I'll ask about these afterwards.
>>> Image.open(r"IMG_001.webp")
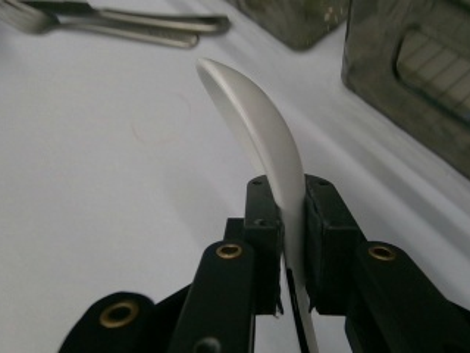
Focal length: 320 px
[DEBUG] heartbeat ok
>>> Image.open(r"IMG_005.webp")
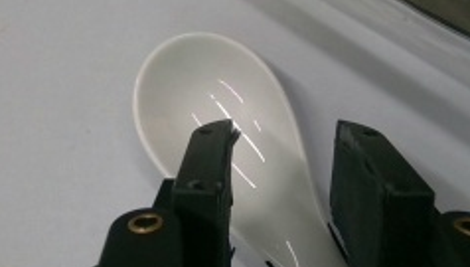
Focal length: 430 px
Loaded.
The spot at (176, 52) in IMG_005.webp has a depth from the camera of 13.7 centimetres.
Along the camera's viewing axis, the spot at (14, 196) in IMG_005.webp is 14.1 centimetres out.
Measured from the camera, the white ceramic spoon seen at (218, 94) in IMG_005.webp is 12.9 centimetres away.
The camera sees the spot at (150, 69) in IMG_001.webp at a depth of 22.6 centimetres.
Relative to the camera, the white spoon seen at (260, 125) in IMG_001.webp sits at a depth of 9.1 centimetres.
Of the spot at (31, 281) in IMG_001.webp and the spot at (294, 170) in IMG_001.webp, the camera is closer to the spot at (294, 170) in IMG_001.webp.
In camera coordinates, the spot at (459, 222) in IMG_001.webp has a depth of 14.0 centimetres.
